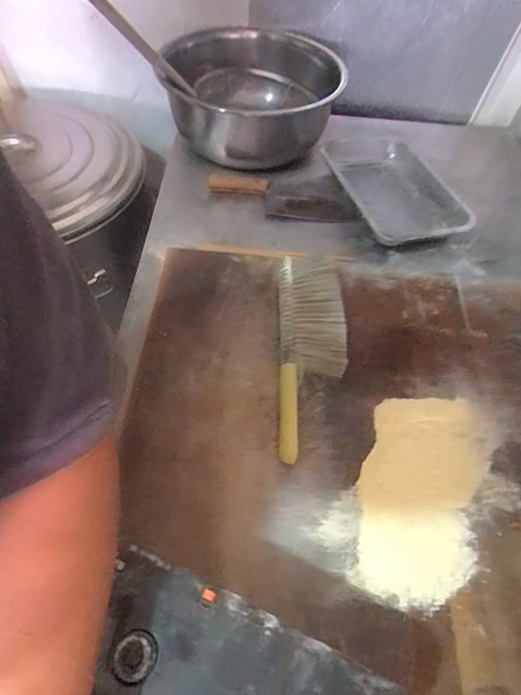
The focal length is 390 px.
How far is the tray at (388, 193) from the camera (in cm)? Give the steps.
Edge pixels: (336, 141), (436, 240)
Physical span parallel to the image plane ~ 27.1 cm
Span in pixels = sqrt((436 - 336)**2 + (240 - 141)**2) = 141 px
Depth = focal length * physical span / span in pixels = 390 * 27.1 / 141 = 75.0 cm
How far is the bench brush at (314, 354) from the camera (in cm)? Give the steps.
Edge pixels: (293, 258), (293, 464)
Physical span parallel to the image plane ~ 26.7 cm
Span in pixels = 464 - 258 = 206 px
Depth = focal length * physical span / span in pixels = 390 * 26.7 / 206 = 50.5 cm
